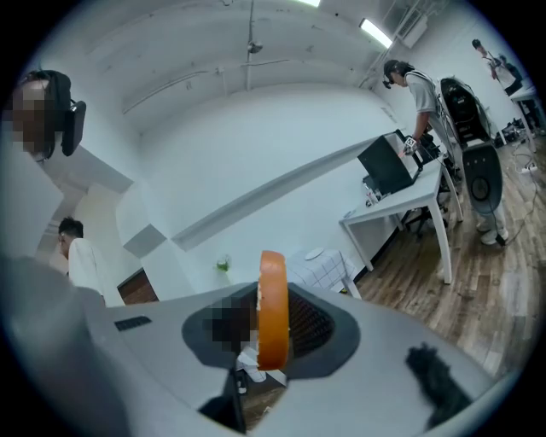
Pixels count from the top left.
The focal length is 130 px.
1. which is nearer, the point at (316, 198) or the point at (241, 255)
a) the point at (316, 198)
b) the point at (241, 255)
b)
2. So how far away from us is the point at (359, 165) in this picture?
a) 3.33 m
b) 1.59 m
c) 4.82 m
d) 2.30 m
b)
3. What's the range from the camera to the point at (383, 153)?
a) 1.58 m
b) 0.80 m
b)
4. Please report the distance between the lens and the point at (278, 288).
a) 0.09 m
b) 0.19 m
a)
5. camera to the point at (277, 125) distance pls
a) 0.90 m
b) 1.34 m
b)
